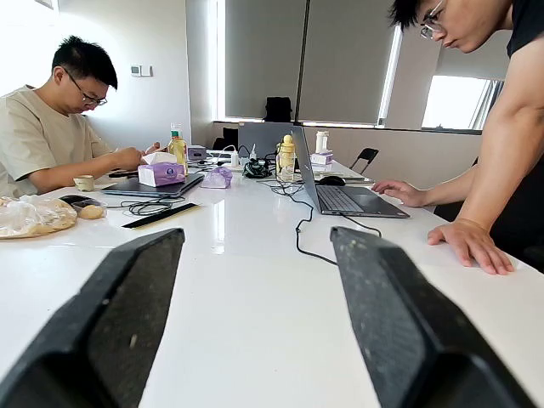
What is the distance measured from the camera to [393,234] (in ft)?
1.927

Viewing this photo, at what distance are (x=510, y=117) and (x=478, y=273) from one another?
318mm

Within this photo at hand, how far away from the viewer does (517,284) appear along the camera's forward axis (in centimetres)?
41.8

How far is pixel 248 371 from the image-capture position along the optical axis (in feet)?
0.815

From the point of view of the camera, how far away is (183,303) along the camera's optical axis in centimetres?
33.5

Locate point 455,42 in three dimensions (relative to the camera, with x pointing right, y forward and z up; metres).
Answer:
(0.462, 0.624, 0.431)

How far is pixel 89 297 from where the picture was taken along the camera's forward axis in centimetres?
5.8

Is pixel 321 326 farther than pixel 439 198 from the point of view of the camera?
No

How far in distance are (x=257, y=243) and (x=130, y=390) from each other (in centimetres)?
44.5

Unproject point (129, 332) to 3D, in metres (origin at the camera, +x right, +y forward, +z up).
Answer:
(-0.034, 0.064, -0.028)

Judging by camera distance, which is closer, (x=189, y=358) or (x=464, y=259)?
(x=189, y=358)

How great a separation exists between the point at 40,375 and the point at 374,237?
0.285ft

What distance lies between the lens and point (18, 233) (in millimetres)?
467

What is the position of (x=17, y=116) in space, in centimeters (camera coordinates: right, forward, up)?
(-78.0, 79.7, 32.1)

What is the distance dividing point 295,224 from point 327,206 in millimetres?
155

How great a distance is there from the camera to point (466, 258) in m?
0.465

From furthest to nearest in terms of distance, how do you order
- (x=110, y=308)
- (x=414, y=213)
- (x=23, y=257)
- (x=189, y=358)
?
(x=414, y=213)
(x=23, y=257)
(x=189, y=358)
(x=110, y=308)

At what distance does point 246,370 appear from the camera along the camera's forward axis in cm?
25.0

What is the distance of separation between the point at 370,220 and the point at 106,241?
0.596 metres

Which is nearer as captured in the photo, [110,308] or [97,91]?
[110,308]

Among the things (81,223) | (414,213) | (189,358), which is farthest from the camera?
(414,213)

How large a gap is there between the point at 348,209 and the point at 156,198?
1.760ft

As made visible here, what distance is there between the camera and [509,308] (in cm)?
35.8
